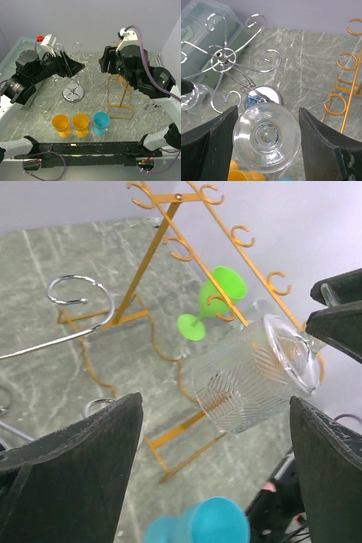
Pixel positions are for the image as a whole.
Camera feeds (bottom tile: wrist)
Input: How far does the TCP still need to travel forward to reach the level of the ribbed bowl at (241, 385) (millimetres)?
Output: The ribbed bowl at (241, 385): 46 mm.
Input: Is the ribbed bowl at (241, 385) on the gripper's right or left side?
Output: Right, judging by the image.
